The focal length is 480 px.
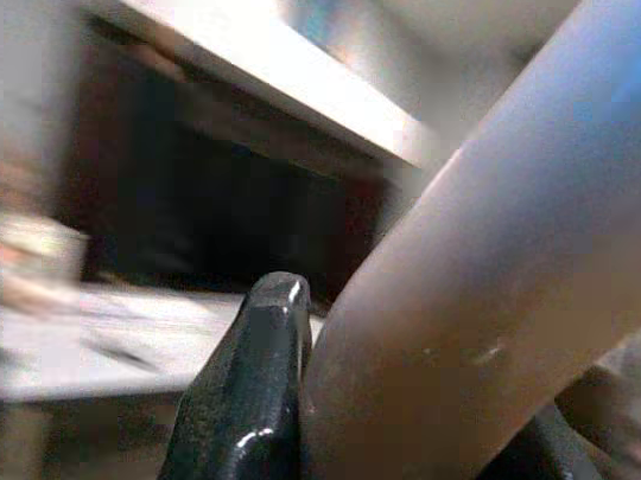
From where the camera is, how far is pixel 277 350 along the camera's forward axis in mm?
66

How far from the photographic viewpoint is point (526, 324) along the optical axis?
2.51 inches

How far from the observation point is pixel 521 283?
62mm

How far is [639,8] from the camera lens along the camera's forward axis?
5.6 cm

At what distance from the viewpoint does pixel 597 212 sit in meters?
0.059

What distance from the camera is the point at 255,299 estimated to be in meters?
0.078

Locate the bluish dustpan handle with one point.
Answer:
(497, 264)

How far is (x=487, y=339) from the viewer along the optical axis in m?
0.065

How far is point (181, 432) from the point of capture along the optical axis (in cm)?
5.6
